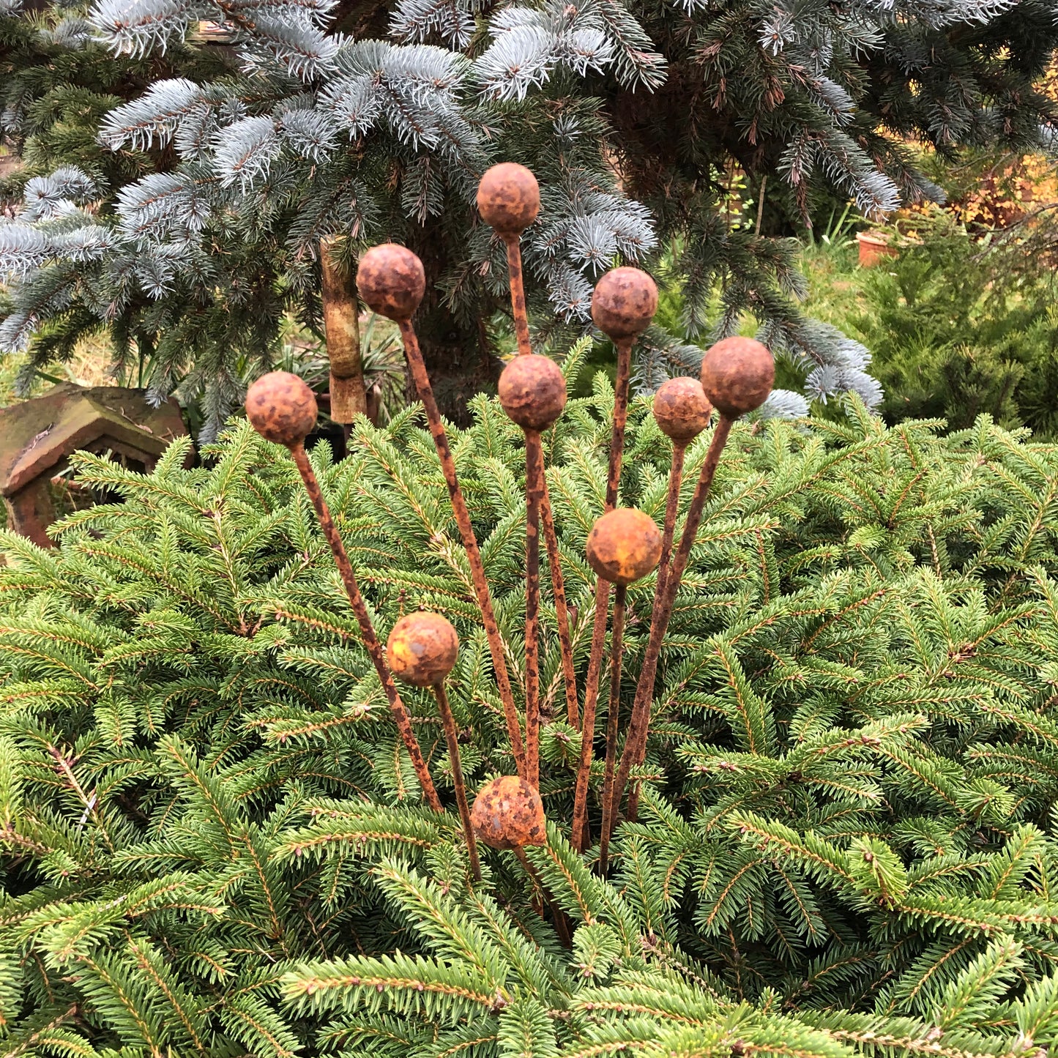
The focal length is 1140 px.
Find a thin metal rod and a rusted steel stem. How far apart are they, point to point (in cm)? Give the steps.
Thin metal rod: pixel (602, 597), depth ≈ 89.7 cm
Rusted steel stem: pixel (545, 499), depth ≈ 85.6 cm
Difference across the image ≈ 8.8 cm
Depth difference = 89.7 - 85.6 = 4.1 cm
Total distance = √(difference across the image² + depth difference²) = √(8.8² + 4.1²) = 9.7 cm
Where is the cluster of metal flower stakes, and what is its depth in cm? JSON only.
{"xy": [606, 539], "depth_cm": 72.1}
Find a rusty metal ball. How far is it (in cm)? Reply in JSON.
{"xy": [623, 546], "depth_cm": 72.0}
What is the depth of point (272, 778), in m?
1.005
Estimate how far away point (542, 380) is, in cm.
73.9
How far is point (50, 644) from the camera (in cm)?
107.9
